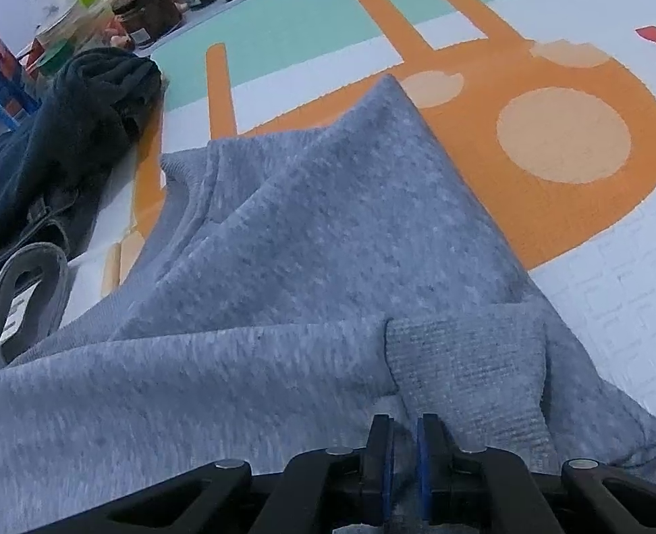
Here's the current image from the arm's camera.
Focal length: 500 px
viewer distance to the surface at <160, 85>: 44 centimeters
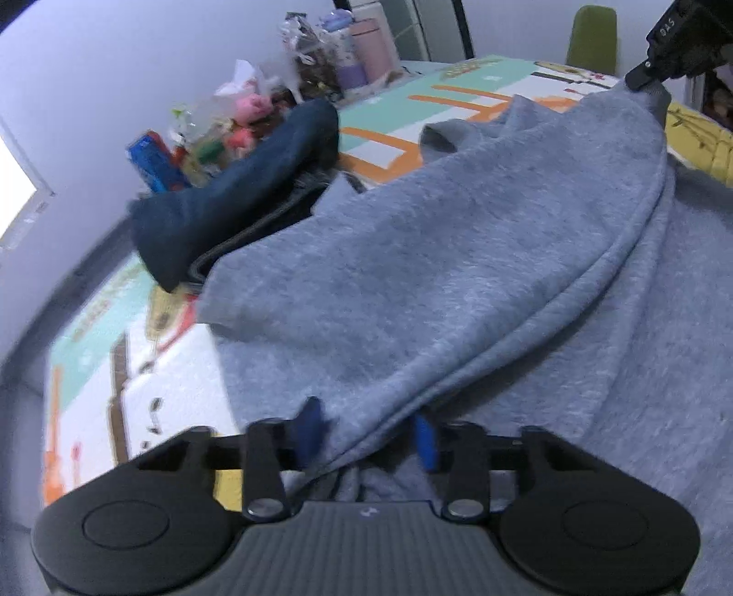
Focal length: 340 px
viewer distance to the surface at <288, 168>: 32 centimeters
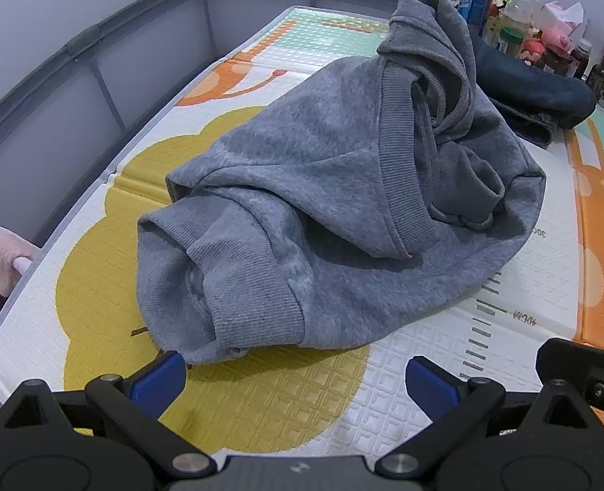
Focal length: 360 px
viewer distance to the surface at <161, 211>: 30 centimeters
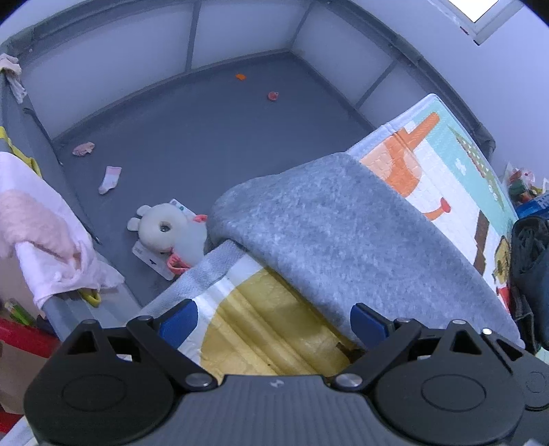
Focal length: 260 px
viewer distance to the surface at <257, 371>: 15 centimeters
